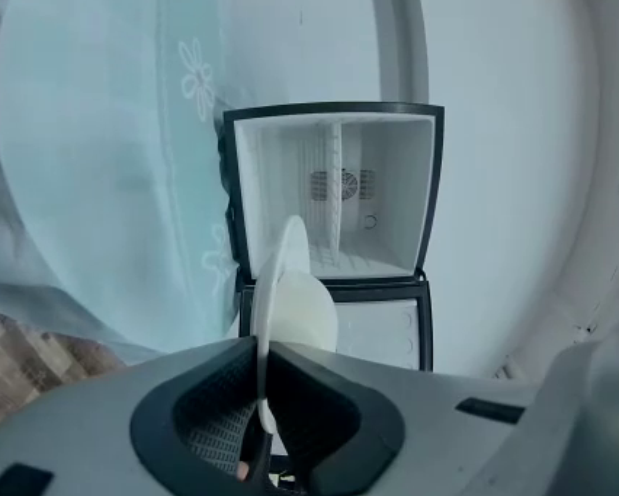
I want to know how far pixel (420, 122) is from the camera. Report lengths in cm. Looks like 41.7 cm.
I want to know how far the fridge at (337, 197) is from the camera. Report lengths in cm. Looks like 49.5 cm.
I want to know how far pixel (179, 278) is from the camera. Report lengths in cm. Looks like 26.1 cm.
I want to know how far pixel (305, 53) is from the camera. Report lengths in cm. Looks like 73.4 cm.
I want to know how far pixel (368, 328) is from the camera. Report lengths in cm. Looks like 48.2 cm.
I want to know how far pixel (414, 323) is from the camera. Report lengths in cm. Looks like 49.2 cm.
